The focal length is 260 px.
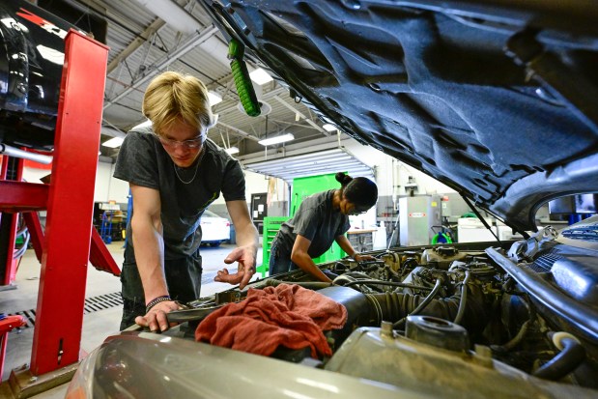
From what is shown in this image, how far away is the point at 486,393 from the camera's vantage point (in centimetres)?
31

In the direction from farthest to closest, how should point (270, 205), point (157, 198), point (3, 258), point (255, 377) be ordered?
point (270, 205)
point (3, 258)
point (157, 198)
point (255, 377)

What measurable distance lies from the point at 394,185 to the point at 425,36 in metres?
7.47

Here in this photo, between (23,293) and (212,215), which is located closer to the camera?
(23,293)

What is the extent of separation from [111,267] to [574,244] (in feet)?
9.45

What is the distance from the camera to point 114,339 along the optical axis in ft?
1.85

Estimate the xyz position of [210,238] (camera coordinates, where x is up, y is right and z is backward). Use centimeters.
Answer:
(-113, -259, -761)

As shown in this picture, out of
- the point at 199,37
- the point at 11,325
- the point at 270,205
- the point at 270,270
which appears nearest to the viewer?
the point at 11,325

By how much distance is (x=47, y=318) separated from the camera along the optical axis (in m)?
1.37

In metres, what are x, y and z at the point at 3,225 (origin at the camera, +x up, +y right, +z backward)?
(-0.27, -3.01, -2.66)

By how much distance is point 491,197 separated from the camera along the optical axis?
1.35 m

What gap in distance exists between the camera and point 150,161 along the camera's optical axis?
1.08 m

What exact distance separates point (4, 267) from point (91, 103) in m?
2.69

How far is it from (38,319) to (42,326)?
0.14ft

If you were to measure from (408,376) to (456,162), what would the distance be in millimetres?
964

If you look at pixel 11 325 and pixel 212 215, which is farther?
pixel 212 215

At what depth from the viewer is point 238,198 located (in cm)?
133

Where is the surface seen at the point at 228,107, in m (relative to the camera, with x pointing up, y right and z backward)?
(2.32, -1.78, -6.59)

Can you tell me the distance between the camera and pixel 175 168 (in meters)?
1.16

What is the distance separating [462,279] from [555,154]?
555 mm

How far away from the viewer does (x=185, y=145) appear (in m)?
1.00

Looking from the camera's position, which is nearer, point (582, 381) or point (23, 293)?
point (582, 381)

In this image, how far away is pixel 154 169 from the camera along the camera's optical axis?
1093 mm
